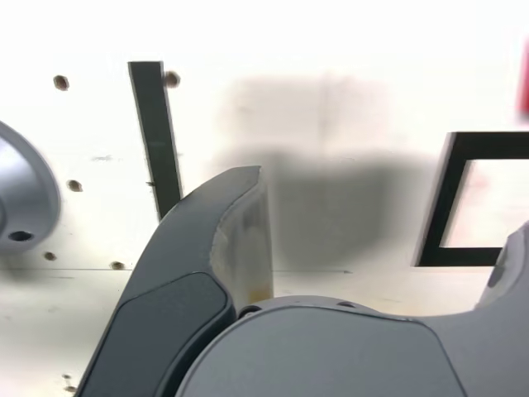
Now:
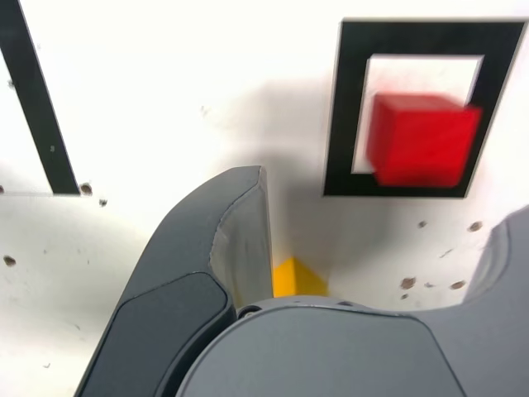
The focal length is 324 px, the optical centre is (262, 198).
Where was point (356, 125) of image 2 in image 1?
[451, 211]
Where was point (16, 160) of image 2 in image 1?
[140, 243]
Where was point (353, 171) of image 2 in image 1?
[441, 245]
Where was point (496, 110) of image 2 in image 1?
out of view
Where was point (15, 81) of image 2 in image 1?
[153, 181]
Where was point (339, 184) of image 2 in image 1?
[429, 257]
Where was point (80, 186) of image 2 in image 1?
hidden
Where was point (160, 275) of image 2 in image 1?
on the gripper
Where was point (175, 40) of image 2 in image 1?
[304, 149]
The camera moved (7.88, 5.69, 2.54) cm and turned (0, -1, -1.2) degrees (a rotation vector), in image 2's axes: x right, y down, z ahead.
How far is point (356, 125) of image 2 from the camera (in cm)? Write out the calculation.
Same point in image 1: (451, 211)
Lens distortion: small
Corrected for the turn = (451, 211) rotated by (0, 1, 1.2) degrees = (458, 215)
Shift in x = 458 - 356 = 102 px
Pixels from centre = 458 - 262 = 196 px
Depth = (focal length * move right - pixels from centre * move ahead) / shift = (324 * 7.88 - 196 * 2.54) / 102 = (2553.12 - 497.84) / 102 = 2055.28 / 102 = 20.1 cm
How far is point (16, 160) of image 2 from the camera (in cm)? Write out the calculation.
Same point in image 1: (140, 243)
Lens distortion: small
Corrected for the turn = (140, 243) rotated by (0, 1, 1.2) degrees = (146, 240)
Shift in x = 146 - 16 = 130 px
Pixels from centre = 146 - 262 = -116 px
Depth = (focal length * move right - pixels from centre * move ahead) / shift = (324 * 7.88 - (-116) * 2.54) / 130 = (2553.12 - (-294.64)) / 130 = 2847.76 / 130 = 21.9 cm
